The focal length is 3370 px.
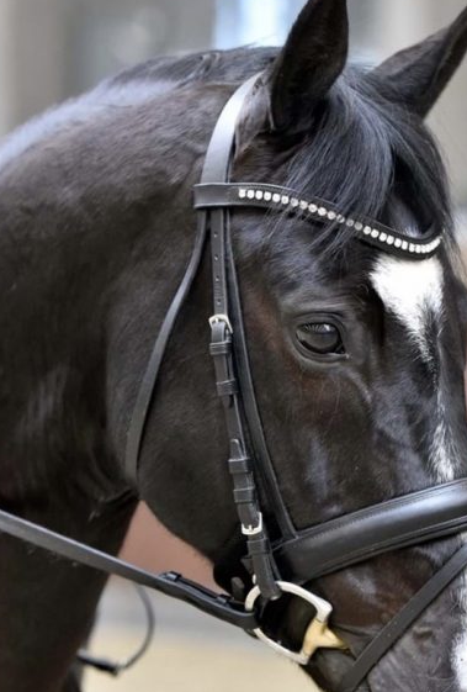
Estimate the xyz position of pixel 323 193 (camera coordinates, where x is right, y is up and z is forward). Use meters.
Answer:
(0.09, 0.15, 3.28)

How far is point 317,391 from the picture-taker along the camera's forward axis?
10.6 feet

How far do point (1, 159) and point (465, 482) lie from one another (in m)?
0.81

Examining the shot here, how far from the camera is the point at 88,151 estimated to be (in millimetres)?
3590

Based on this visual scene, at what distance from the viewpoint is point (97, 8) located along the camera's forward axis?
24.2m

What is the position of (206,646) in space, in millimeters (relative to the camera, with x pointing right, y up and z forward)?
(-126, -1393, 15579)

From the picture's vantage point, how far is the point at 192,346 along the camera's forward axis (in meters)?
3.35

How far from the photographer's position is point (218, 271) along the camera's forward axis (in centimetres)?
331

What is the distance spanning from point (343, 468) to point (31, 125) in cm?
78

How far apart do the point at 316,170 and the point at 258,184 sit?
0.19 ft

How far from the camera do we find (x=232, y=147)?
3390 mm

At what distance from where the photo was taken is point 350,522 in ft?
10.4

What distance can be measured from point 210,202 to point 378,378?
0.27 metres

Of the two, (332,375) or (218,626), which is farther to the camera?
(218,626)

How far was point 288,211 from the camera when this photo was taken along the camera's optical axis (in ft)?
10.8

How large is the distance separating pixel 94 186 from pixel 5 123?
20123 millimetres

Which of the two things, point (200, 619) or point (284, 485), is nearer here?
point (284, 485)

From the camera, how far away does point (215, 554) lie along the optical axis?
3402 mm

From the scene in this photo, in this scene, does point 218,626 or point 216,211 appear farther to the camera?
point 218,626

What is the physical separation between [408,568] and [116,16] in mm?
21067

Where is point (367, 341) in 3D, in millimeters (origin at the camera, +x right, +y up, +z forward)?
(128, 5, 3203)
